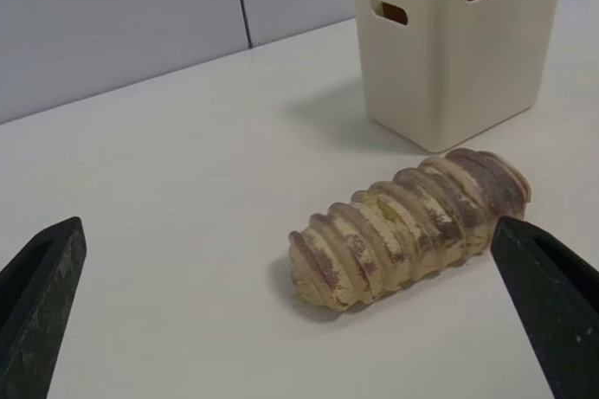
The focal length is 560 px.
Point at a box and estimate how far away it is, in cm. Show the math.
Position in the image: (449, 64)
Edge pixels: (358, 41), (548, 41)
Size in the image = 548 - 358 = 190 px
True size ≈ 13.2 cm
Depth = focal length × true size / size in the image = 560 × 13.2 / 190 = 38.9 cm
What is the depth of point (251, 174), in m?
0.450
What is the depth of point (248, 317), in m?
0.335
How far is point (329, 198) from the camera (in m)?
0.405
